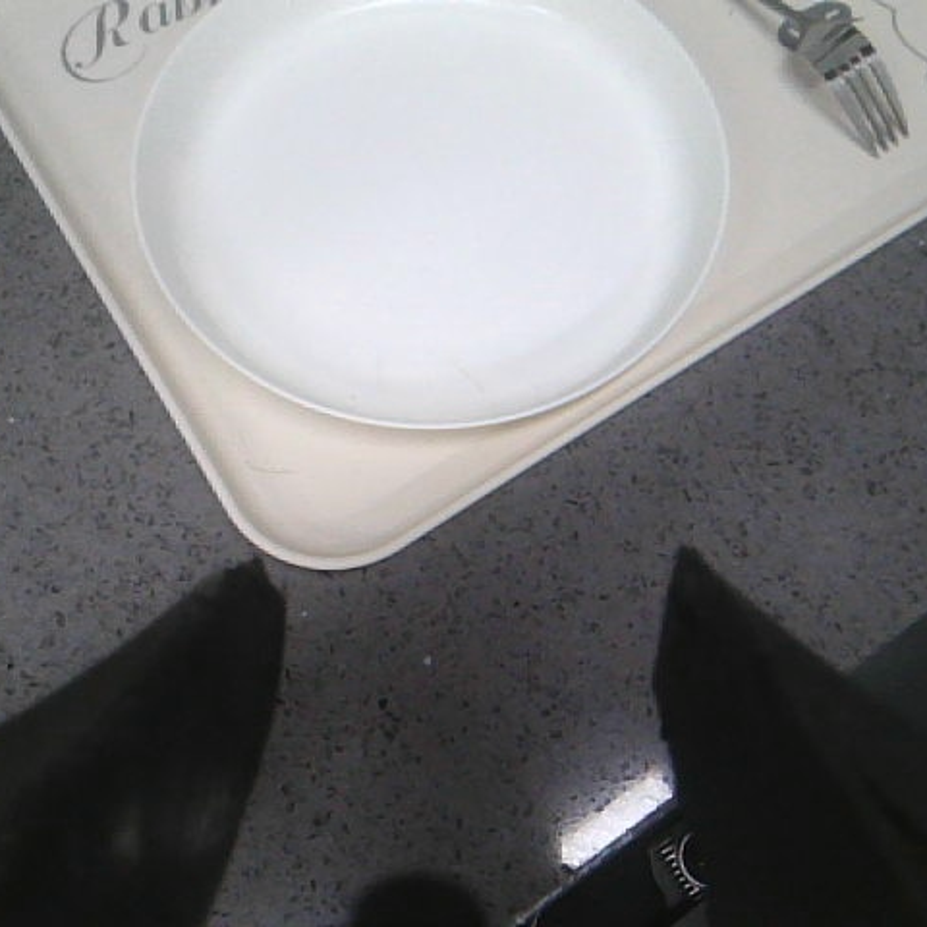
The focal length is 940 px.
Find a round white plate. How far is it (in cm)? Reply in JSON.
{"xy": [433, 213], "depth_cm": 31.0}
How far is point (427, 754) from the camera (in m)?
0.25
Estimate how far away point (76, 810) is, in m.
0.07
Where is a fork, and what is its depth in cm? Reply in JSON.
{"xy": [823, 33], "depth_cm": 32.8}
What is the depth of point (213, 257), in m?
0.30
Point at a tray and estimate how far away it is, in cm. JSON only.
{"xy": [329, 493], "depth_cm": 27.5}
